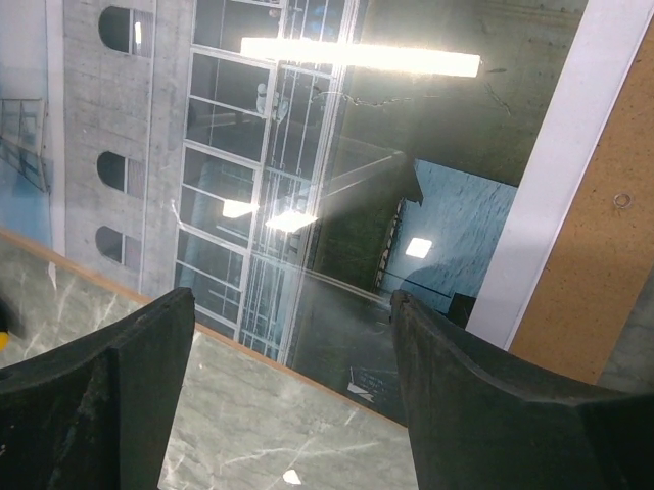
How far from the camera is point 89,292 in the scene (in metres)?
0.243

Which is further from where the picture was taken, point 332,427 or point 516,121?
point 332,427

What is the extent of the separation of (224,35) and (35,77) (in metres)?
0.119

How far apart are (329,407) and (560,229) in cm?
11.6

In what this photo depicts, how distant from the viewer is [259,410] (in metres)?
0.208

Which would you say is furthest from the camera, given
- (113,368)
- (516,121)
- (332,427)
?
(332,427)

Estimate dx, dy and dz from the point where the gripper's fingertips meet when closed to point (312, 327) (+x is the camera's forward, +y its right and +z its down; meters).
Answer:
(0.027, 0.006, 0.015)

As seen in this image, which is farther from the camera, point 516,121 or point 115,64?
point 115,64

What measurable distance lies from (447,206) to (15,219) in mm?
249

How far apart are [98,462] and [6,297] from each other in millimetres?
268

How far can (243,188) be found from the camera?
172mm

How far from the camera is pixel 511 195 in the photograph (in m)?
0.131

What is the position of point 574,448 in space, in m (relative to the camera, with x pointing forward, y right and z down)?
(0.052, 0.029, 0.024)

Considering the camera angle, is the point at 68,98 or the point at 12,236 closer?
the point at 68,98

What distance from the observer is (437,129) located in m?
0.134

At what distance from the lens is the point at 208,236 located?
187mm

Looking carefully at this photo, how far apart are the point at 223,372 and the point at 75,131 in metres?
0.136

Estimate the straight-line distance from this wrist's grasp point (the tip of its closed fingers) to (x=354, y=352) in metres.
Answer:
0.039

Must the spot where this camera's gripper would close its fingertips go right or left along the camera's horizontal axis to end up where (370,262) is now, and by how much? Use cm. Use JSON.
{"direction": "right", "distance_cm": 2.7}

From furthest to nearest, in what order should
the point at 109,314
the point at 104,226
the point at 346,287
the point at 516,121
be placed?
the point at 109,314, the point at 104,226, the point at 346,287, the point at 516,121

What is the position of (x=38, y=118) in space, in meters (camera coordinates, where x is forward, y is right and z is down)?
(0.218, -0.147, -0.064)

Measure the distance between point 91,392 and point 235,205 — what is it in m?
0.108

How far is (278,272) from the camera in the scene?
0.176 metres

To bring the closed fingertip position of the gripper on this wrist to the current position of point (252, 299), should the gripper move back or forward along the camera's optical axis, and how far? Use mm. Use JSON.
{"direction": "forward", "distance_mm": 37}

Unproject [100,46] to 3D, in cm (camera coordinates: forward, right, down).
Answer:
(18.4, -9.7, -8.5)

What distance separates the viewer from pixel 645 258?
0.395ft

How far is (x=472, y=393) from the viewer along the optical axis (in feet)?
0.252
